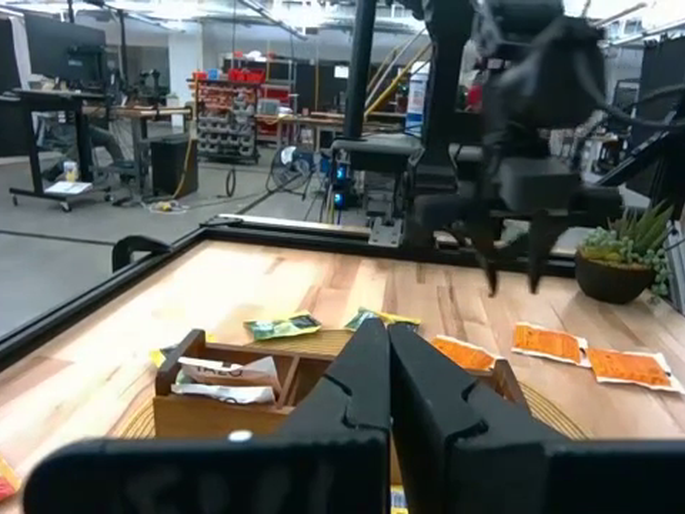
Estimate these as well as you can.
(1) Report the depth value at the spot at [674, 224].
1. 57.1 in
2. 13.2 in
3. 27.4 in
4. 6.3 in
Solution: 3
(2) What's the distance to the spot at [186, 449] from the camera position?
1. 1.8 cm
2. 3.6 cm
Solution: 2
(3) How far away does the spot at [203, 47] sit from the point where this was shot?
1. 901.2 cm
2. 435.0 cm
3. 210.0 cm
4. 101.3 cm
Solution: 2
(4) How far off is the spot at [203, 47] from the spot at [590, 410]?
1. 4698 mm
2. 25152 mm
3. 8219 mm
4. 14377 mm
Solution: 1
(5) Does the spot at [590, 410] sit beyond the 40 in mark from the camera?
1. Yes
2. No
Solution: 2
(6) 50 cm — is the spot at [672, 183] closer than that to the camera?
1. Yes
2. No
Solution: 2
